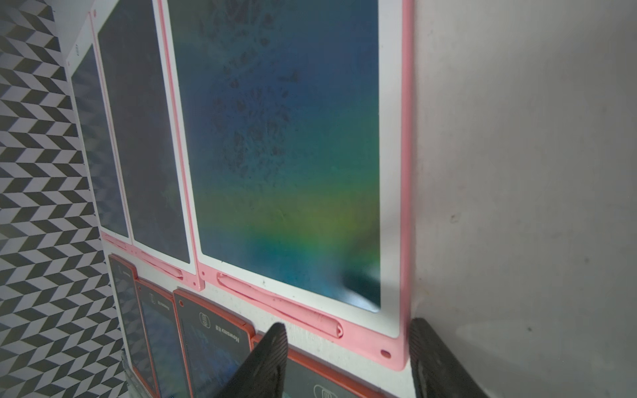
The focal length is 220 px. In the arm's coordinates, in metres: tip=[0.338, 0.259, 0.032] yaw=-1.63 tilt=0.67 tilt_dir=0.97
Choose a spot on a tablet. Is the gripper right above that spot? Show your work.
Tablet: at (217, 336)
Going straight down, the gripper lands at: (327, 330)
Gap right in the image ≈ -0.117 m
Gap up in the image ≈ -0.062 m
Image right, in the arm's axes = (cos(yaw), sin(yaw)) = (cos(-1.63), sin(-1.63)) = (-0.059, -0.998)
Image up, in the arm's axes = (-sin(yaw), cos(yaw)) = (0.998, -0.059)
Move = gap right × image right + gap up × image up = -0.117 × (-0.059, -0.998) + (-0.062) × (0.998, -0.059) = (-0.055, 0.120) m
New position = tip + move = (0.338, 0.259) + (-0.055, 0.120) = (0.283, 0.379) m
Length of the move = √((-0.055)² + 0.120²) = 0.132 m
Lined up (within 0.02 m)? 0.132 ≥ 0.02, so no
